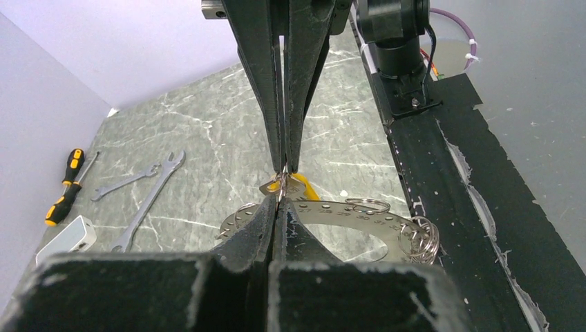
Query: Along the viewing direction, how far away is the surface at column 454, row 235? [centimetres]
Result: 31.3 centimetres
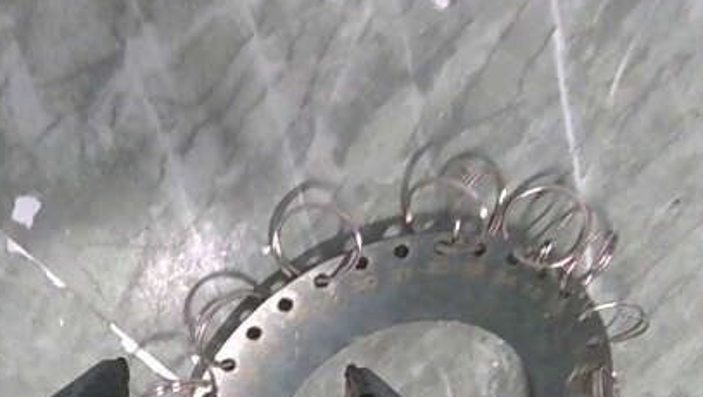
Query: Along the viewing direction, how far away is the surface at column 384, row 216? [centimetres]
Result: 20.3 centimetres
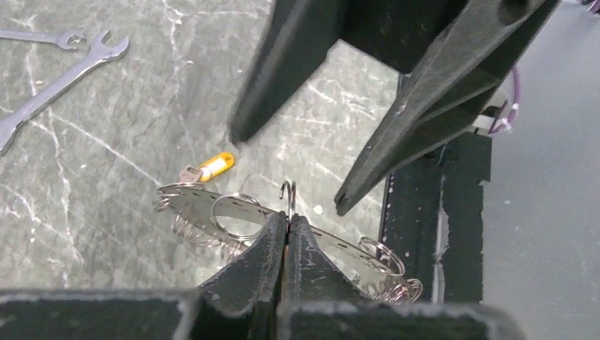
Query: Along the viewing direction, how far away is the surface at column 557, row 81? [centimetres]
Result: 56.8 centimetres
